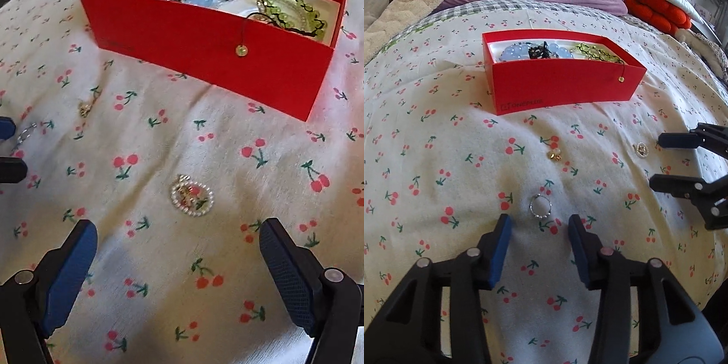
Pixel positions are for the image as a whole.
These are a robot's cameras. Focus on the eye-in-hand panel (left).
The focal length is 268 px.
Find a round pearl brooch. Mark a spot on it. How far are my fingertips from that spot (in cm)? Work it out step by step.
Where the fingertips would meet: at (181, 226), depth ≈ 12.9 cm
Round pearl brooch: at (192, 194), depth ≈ 13.6 cm
Ahead = object depth - fingertip depth = 13.6 - 12.9 = 0.7 cm
Right of the fingertips ≈ 0.6 cm
Down from the fingertips ≈ -1.5 cm
Total distance = √(ahead² + right² + down²) = √(0.7² + 0.6² + (-1.5)²) = 1.8 cm
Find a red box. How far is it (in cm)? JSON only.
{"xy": [208, 51], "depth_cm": 14.8}
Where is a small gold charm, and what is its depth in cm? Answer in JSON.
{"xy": [240, 50], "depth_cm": 12.8}
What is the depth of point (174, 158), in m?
0.147
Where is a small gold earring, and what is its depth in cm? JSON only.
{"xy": [86, 106], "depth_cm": 17.7}
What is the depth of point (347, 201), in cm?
11.5
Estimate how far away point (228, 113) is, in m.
0.155
